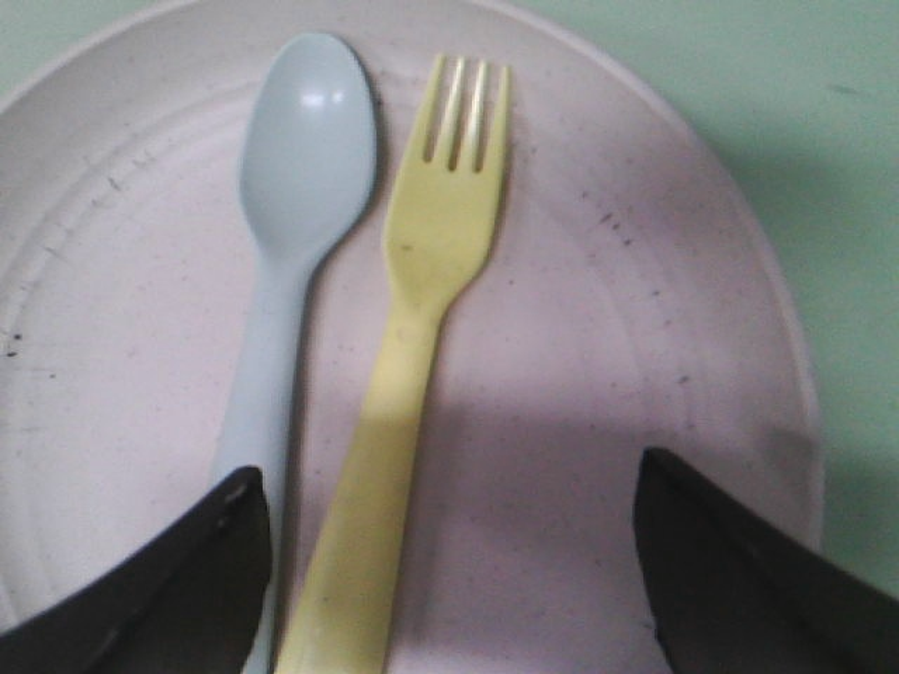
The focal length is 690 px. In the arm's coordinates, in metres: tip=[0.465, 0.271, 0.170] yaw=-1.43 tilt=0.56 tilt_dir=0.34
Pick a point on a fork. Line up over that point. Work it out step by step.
Fork: pixel (447, 190)
Going straight down, the gripper lands at: (484, 494)
Offset right in the image ≈ -0.006 m
Offset up in the image ≈ 0.070 m
Image right, in the arm's axes = (cos(yaw), sin(yaw)) = (cos(-1.43), sin(-1.43)) = (0.140, -0.990)
Image up, in the arm's axes = (-sin(yaw), cos(yaw)) = (0.990, 0.140)
Move = offset right * image right + offset up * image up = -0.006 * (0.140, -0.990) + 0.070 * (0.990, 0.140) = (0.068, 0.016) m
Goal = tip + move = (0.465, 0.271) + (0.068, 0.016) = (0.533, 0.287) m
Distance to move = sqrt(0.068^2 + 0.016^2) = 0.070 m
Lined up before moving (within 0.02 m)? 0.070 >= 0.02, so no
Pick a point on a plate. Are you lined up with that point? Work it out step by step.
Plate: pixel (625, 323)
Going straight down, the gripper lands at: (484, 494)
Offset right in the image ≈ 0.034 m
Offset up in the image ≈ 0.039 m
Image right, in the arm's axes = (cos(yaw), sin(yaw)) = (cos(-1.43), sin(-1.43)) = (0.140, -0.990)
Image up, in the arm's axes = (-sin(yaw), cos(yaw)) = (0.990, 0.140)
Move = offset right * image right + offset up * image up = 0.034 * (0.140, -0.990) + 0.039 * (0.990, 0.140) = (0.043, -0.028) m
Goal = tip + move = (0.465, 0.271) + (0.043, -0.028) = (0.508, 0.243) m
Distance to move = sqrt(0.043^2 + (-0.028)^2) = 0.051 m
Lined up (within 0.02 m)? 0.051 >= 0.02, so no
